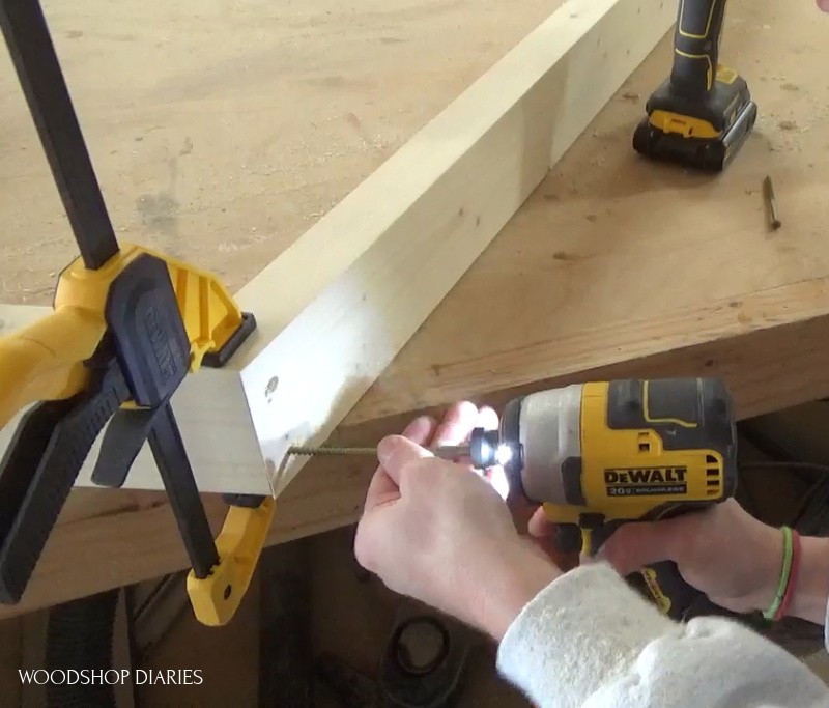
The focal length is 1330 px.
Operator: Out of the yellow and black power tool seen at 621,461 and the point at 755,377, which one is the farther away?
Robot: The more distant is the point at 755,377.
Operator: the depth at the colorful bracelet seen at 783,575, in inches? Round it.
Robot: Maybe 30 inches.
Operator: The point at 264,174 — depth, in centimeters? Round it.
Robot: Close to 84 centimeters.
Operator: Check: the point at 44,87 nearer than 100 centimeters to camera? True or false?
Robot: true
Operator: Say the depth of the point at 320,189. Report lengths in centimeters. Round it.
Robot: Around 83 centimeters.
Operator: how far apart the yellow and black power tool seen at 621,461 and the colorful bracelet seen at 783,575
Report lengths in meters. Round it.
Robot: 0.16 meters or so.
